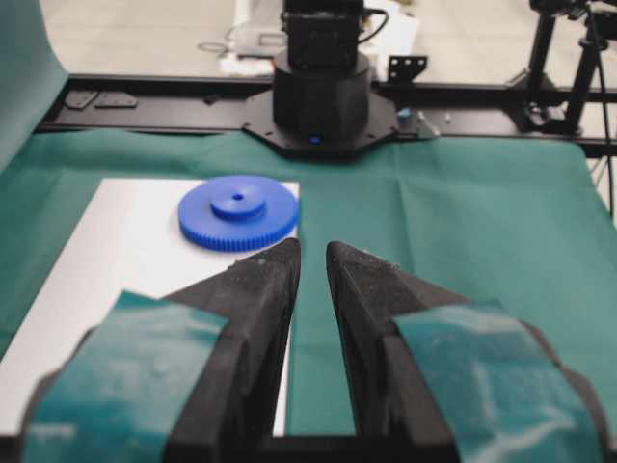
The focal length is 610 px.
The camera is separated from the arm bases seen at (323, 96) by 72.2 centimeters.
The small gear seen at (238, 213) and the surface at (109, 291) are 14.1 centimeters apart.
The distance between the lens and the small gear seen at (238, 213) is 59.6 centimeters.
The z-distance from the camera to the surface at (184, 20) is 343.8 centimeters.
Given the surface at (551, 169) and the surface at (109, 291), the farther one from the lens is the surface at (551, 169).
